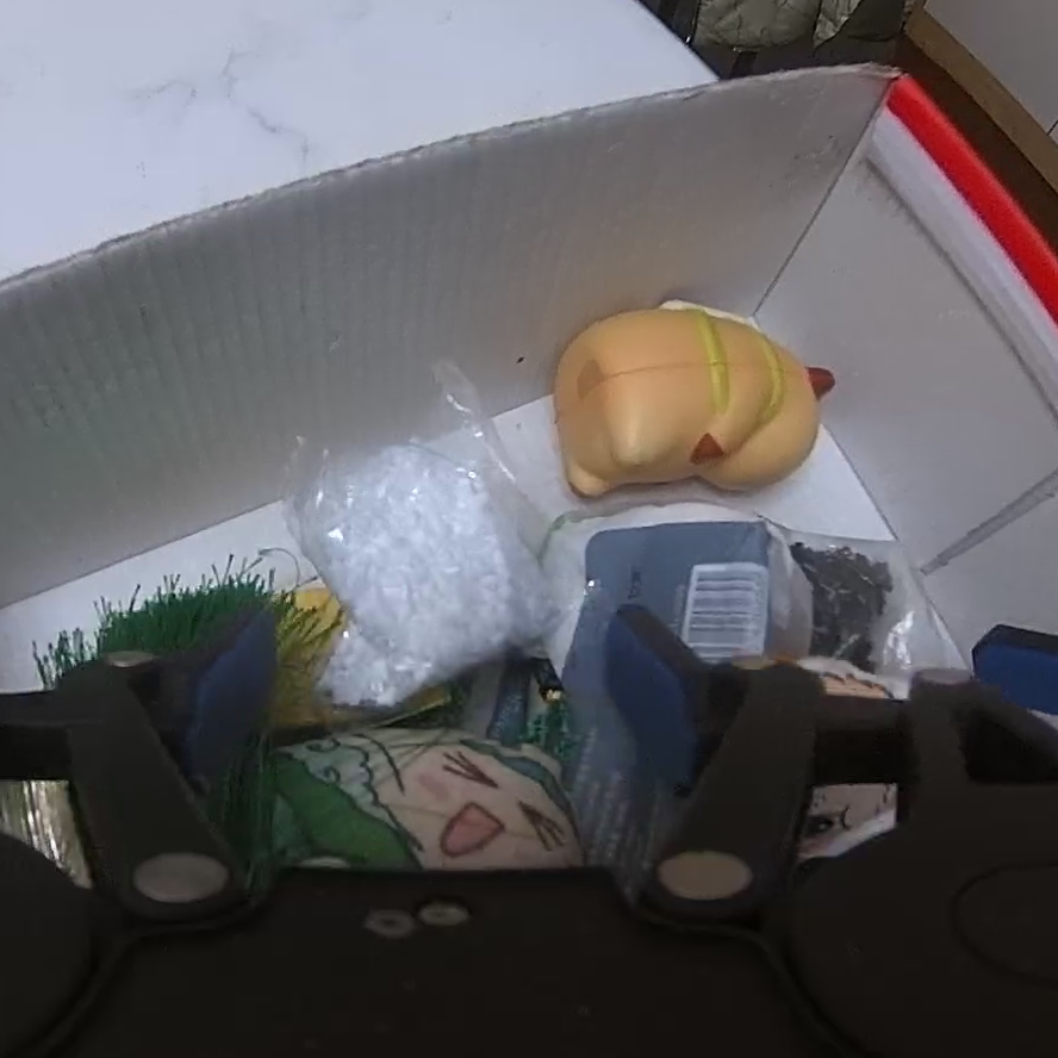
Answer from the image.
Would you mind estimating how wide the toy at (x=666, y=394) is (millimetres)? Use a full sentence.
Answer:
The true width of the toy at (x=666, y=394) is 43 mm.
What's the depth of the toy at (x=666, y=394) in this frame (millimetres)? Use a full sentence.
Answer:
The toy at (x=666, y=394) lies at roughly 207 mm from the camera.
